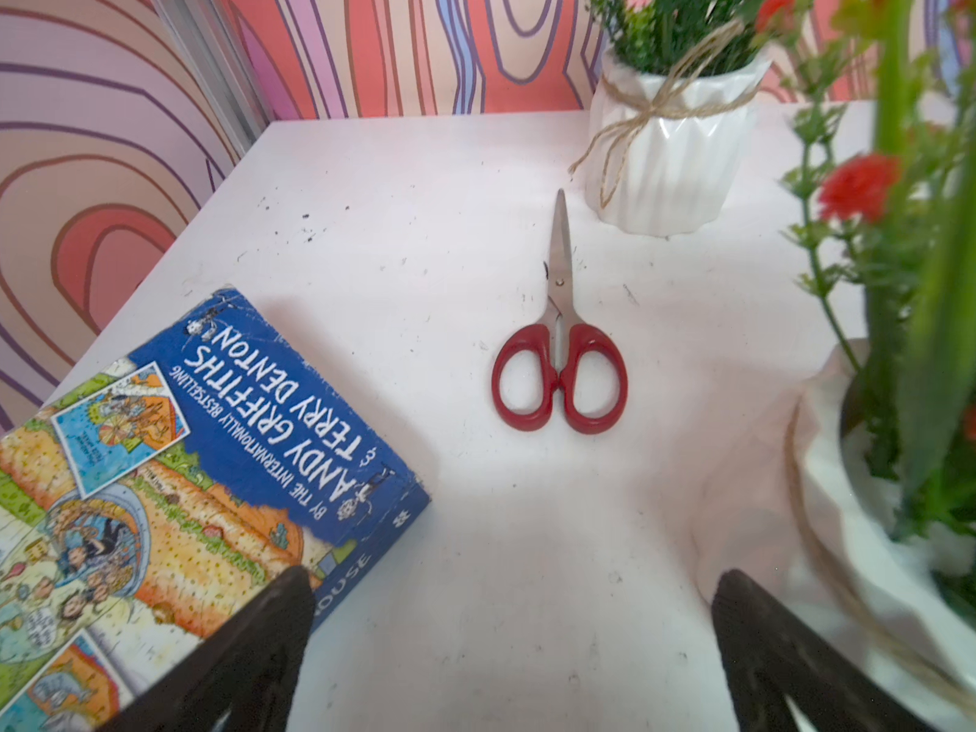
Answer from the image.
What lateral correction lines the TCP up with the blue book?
The lateral offset of the blue book from the gripper fingertips is 114 mm left.

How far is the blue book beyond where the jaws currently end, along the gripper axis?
Looking down the gripper's axis, the fingertips are behind the blue book by 57 mm.

